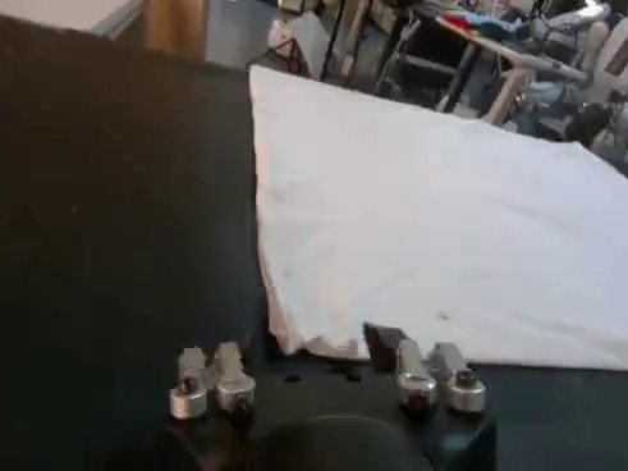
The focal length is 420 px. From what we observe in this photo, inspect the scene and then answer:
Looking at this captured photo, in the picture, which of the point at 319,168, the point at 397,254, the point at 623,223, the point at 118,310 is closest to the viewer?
the point at 118,310

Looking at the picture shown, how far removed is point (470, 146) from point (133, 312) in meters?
0.50

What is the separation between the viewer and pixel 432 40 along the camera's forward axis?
389.9cm

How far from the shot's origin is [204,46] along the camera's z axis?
98.6 centimetres

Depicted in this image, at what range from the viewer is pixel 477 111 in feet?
9.71

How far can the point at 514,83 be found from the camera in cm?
176.9

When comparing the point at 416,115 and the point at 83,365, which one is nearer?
the point at 83,365

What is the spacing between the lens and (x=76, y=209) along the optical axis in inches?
10.90

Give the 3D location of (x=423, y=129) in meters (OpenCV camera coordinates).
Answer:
(0.149, -0.144, 0.582)

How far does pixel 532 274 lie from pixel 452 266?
7.8 centimetres

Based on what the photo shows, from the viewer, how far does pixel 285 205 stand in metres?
0.35

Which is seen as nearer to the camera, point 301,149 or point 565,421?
point 565,421

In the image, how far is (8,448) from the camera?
159 mm

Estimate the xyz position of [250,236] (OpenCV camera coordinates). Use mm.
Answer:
(-47, 1, 305)

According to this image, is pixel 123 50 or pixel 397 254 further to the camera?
pixel 123 50

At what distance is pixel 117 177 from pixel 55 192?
4.6 cm

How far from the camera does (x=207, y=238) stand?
29.1cm

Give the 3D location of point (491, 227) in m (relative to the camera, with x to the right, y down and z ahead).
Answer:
(0.170, -0.008, 0.411)

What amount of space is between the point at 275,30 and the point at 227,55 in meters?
0.62

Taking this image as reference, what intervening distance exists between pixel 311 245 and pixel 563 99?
2.33 m

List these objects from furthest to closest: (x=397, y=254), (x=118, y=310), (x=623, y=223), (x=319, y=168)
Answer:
(x=623, y=223) > (x=319, y=168) > (x=397, y=254) > (x=118, y=310)

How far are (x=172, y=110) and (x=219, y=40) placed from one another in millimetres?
3752

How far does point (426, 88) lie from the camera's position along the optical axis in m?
4.09
